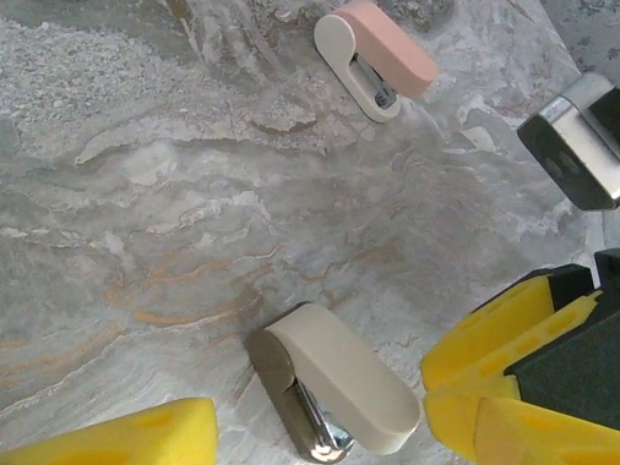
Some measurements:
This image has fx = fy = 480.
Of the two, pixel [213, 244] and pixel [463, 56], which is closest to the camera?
Pixel [213, 244], it seems.
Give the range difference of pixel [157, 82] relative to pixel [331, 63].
Depth difference is -2.3 inches.
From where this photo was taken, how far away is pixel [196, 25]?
Looks like 9.1 inches.
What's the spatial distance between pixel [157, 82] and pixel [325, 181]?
It comes to 3.5 inches.
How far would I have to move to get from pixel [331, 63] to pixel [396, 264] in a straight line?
Roughly 4.7 inches in a straight line.
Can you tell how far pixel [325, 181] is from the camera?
About 9.7 inches.
